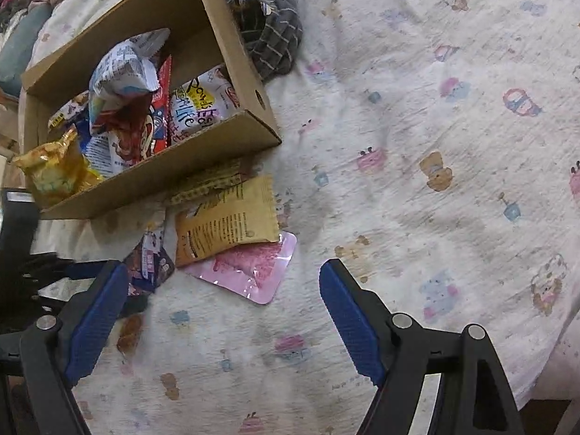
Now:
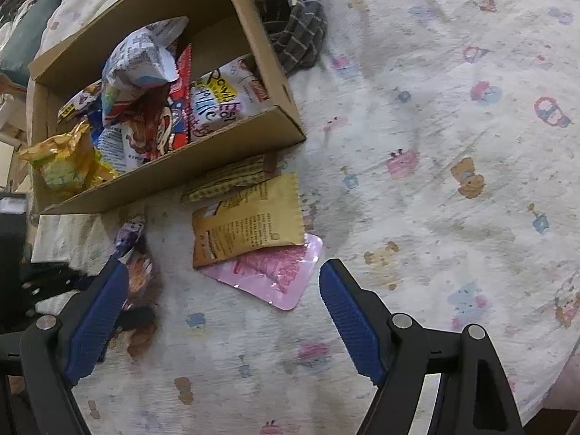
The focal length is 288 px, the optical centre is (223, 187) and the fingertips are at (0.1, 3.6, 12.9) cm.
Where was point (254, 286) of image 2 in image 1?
[232, 282]
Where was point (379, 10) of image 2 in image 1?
[352, 15]
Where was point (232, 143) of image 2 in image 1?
[209, 147]
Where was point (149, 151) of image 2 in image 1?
[134, 158]
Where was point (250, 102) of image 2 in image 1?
[226, 109]
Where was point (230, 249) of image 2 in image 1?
[209, 247]
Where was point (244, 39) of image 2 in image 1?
[218, 50]
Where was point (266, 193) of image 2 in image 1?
[242, 194]
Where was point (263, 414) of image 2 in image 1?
[244, 407]
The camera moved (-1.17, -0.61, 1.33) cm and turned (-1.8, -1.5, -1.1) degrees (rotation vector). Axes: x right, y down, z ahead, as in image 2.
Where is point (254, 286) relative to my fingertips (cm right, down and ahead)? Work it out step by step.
In image 1: (232, 282)
Lens distortion: too large to triangulate
Depth ≈ 20.8 cm
Right of the camera ≈ 2.4 cm
Down from the camera ≈ 7.5 cm
Offset = (right, down, depth) − fingertips = (2.4, 7.5, 20.8) − (0.1, 3.6, 12.9) = (2.3, 3.9, 7.9) cm
Would the fingertips close on that exact spot? no
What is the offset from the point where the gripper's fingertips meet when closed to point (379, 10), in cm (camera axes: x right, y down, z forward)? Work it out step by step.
In image 1: (352, 15)
Lens distortion: too large to triangulate
Depth ≈ 20.8 cm
Right of the camera ≈ 15.1 cm
Down from the camera ≈ -17.1 cm
Offset = (right, down, depth) − fingertips = (15.1, -17.1, 20.8) − (0.1, 3.6, 12.9) = (15.0, -20.7, 7.9) cm
Would the fingertips close on that exact spot? no
